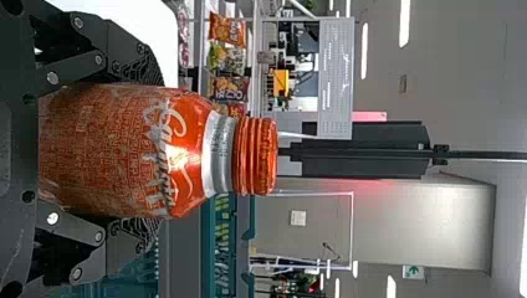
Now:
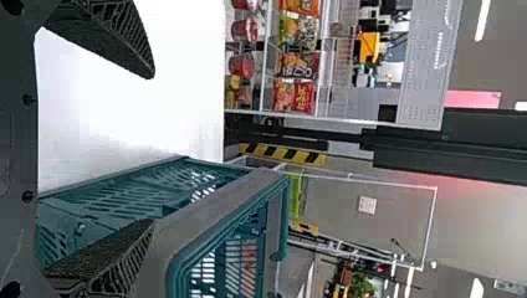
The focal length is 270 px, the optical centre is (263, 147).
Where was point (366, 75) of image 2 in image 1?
[279, 107]
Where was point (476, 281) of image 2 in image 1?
[389, 278]
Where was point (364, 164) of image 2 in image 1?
[292, 180]
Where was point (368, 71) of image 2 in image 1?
[281, 104]
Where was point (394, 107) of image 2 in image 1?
[314, 123]
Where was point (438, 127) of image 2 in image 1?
[349, 137]
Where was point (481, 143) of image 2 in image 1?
[381, 147]
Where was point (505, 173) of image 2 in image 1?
[399, 169]
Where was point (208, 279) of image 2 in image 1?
hidden
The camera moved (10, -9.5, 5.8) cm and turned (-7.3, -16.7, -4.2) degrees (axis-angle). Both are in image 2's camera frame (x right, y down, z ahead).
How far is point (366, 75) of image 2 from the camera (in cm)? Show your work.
Match in image 1: (279, 107)
Lens distortion: small
Corrected for the turn = (279, 107) rotated by (7.3, 16.7, 4.2) degrees = (368, 71)
Disparity in y = 71 − 75 = -4 px, too small to triangulate
Depth by eye ≈ 780.6 cm
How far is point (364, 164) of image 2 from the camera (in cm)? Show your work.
Match in image 1: (292, 180)
Lens distortion: small
Corrected for the turn = (292, 180) rotated by (7.3, 16.7, 4.2) degrees = (375, 152)
Disparity in y = 152 − 164 = -12 px
Pixels from centre = 152 − 147 = 5 px
Depth = (focal length × move down − pixels from centre × move ahead) / disparity = (270 × (-9.5) − 5 × 5.8) / (-12) = (-2565 − 29) / (-12) = -2594 / (-12) = 216.2 cm
